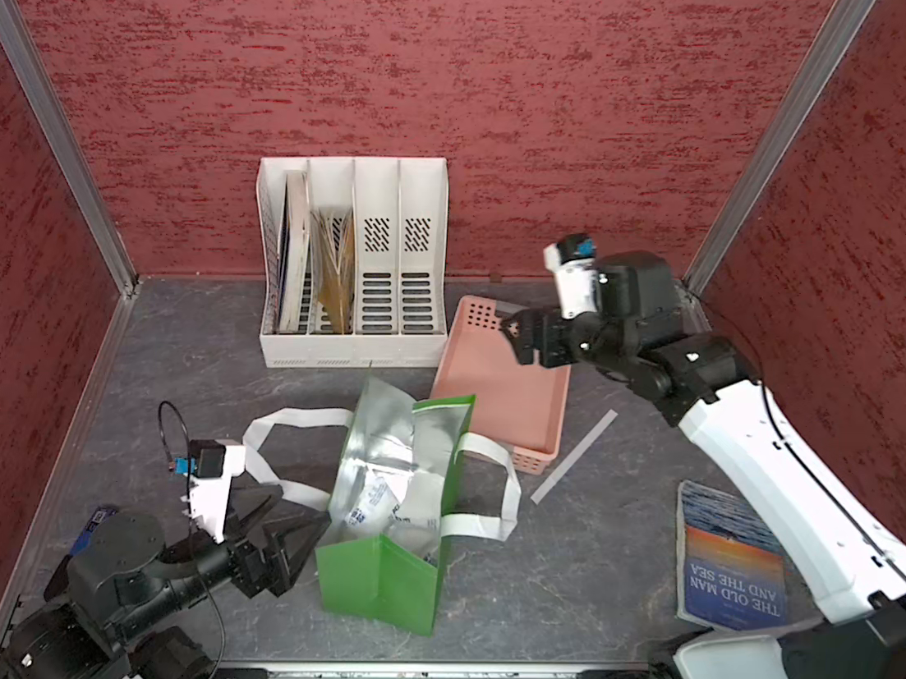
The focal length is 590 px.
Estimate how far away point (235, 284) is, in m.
1.224
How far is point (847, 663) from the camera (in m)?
0.416
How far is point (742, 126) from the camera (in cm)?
100.1
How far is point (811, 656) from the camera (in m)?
0.444
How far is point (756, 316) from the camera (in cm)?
108.2
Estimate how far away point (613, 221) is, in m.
1.161
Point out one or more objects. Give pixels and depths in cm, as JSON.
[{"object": "white magazine file organizer", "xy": [357, 273], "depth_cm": 122.1}, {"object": "books in file organizer", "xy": [306, 237], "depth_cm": 95.6}]
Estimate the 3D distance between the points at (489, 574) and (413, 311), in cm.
51.9
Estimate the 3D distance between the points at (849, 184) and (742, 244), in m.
0.262
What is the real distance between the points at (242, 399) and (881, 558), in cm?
87.1
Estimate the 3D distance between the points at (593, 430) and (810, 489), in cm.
56.4
